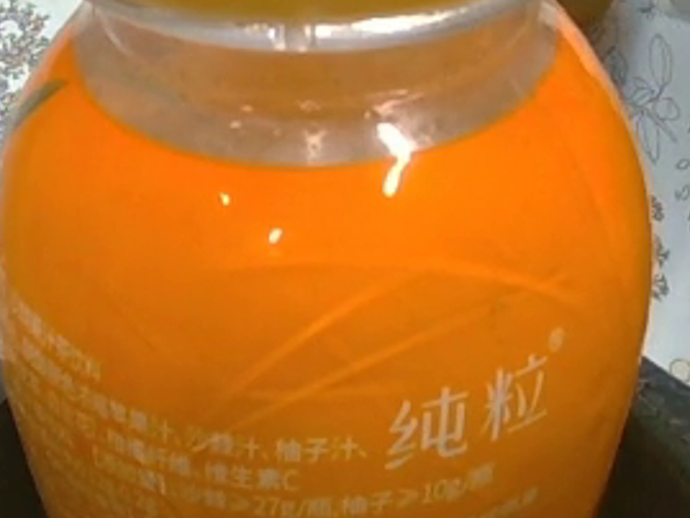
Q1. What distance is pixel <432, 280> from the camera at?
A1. Around 0.070 metres.

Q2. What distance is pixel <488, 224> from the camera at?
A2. Around 0.072 metres.

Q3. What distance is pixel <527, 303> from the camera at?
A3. Around 0.074 metres.

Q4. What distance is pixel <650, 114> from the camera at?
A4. Around 0.351 metres.

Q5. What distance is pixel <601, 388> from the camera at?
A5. Around 0.085 metres.

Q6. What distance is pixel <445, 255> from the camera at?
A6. Around 0.070 metres.

